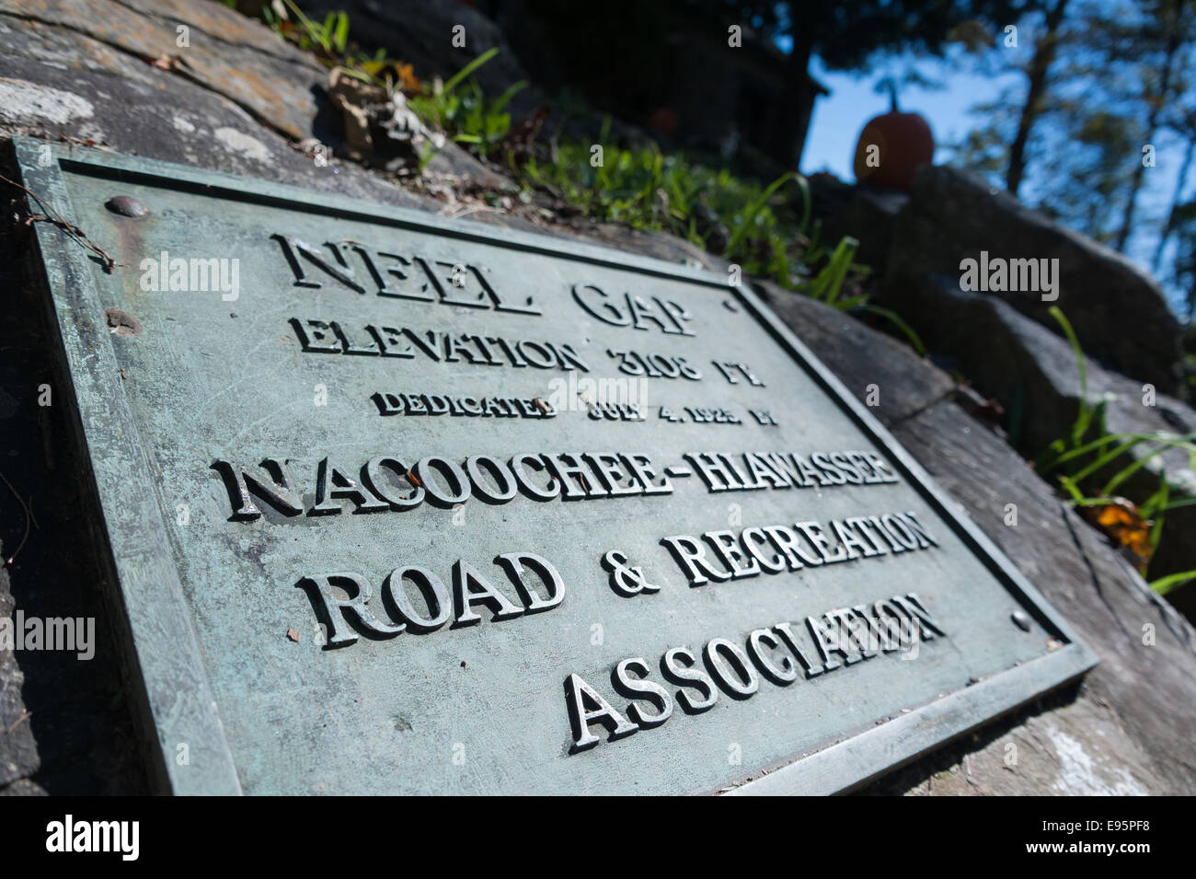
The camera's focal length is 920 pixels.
Operator: Which is the more faraway one, the point at column 74, row 630 or the orange pumpkin at column 893, row 148?
Robot: The orange pumpkin at column 893, row 148
Operator: farther from camera: the point at column 8, row 633 than the point at column 676, row 661? True or false?
Robot: False
Operator: Compute the depth of the point at column 20, row 702 in camera coordinates.
Robot: Around 72.3 centimeters
Operator: Distance between the point at column 676, row 661 and the orange pumpkin at column 893, row 148 please
Robot: Around 218.1 centimeters
